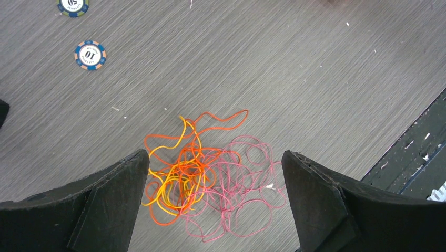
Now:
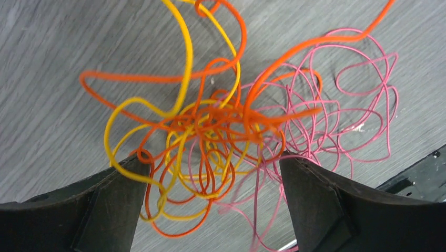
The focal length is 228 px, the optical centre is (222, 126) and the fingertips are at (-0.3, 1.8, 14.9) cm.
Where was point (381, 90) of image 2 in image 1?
[274, 164]
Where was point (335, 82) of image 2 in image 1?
[248, 158]
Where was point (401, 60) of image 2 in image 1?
[278, 149]
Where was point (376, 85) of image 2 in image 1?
[270, 161]
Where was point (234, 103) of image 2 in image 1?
[197, 163]
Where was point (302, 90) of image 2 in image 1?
[231, 161]
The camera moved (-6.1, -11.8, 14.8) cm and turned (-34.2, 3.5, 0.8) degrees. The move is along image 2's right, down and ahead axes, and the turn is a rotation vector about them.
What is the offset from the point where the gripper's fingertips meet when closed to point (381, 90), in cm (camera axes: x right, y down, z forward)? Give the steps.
Match in image 1: (274, 164)
Lens distortion: small
With the camera's turn undone = (274, 164) rotated by (34.2, -3.5, -0.8) degrees = (262, 21)
Disparity in x = 262 - 381 = -119 px
Pixels from centre = 262 - 222 = 40 px
Depth = (focal length · move right - pixels from centre · move ahead) / disparity = (228 · (-6.1) - 40 · 14.8) / (-119) = (-1390.8 - 592) / (-119) = -1982.8 / (-119) = 16.7 cm
Right of the camera = (x - centre x) · depth / focal length = (381 - 222) · 16.7 / 228 = 11.6 cm
Down from the camera = (y - centre y) · depth / focal length = (90 - 126) · 16.7 / 228 = -2.6 cm
Offset = (right, down, depth) - fingertips = (11.6, -2.6, 16.7) - (-0.3, 1.8, 14.9) = (11.9, -4.4, 1.8) cm
Between the fingers? no
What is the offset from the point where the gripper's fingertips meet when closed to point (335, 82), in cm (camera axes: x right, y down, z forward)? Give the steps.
Match in image 1: (248, 158)
Lens distortion: small
With the camera's turn undone = (248, 158) rotated by (34.2, -3.5, -0.8) degrees = (235, 14)
Disparity in x = 235 - 335 = -100 px
Pixels from centre = 235 - 222 = 13 px
Depth = (focal length · move right - pixels from centre · move ahead) / disparity = (228 · (-6.1) - 13 · 14.8) / (-100) = (-1390.8 - 192.4) / (-100) = -1583.2 / (-100) = 15.8 cm
Right of the camera = (x - centre x) · depth / focal length = (335 - 222) · 15.8 / 228 = 7.8 cm
Down from the camera = (y - centre y) · depth / focal length = (82 - 126) · 15.8 / 228 = -3.0 cm
Offset = (right, down, depth) - fingertips = (7.8, -3.0, 15.8) - (-0.3, 1.8, 14.9) = (8.1, -4.8, 0.9) cm
Between the fingers? no
